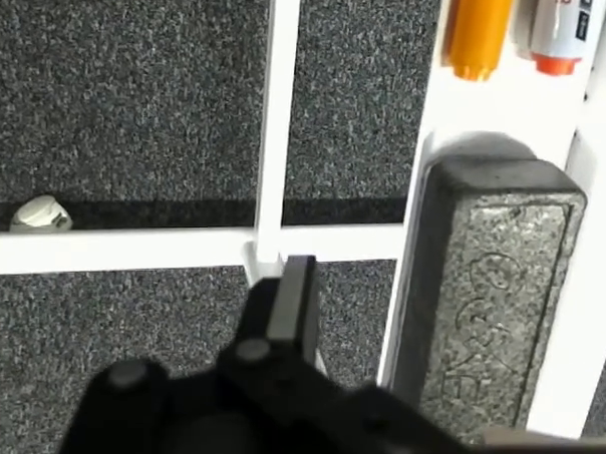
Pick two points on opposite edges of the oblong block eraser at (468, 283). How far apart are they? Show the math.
True span ≈ 5.8 cm
Edge pixels: (402, 265), (554, 307)
Span in the image = sqrt((554 - 402)^2 + (307 - 265)^2) = 158 px
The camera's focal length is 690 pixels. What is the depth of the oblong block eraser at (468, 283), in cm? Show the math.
Distance = focal length * true span / span in the image = 690 * 5.8 / 158 = 25.3 cm
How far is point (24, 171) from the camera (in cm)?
96.8
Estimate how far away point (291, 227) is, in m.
1.12
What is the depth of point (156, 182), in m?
1.03
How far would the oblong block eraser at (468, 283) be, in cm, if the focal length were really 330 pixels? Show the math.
Distance = focal length * true span / span in the image = 330 * 5.8 / 158 = 12.1 cm
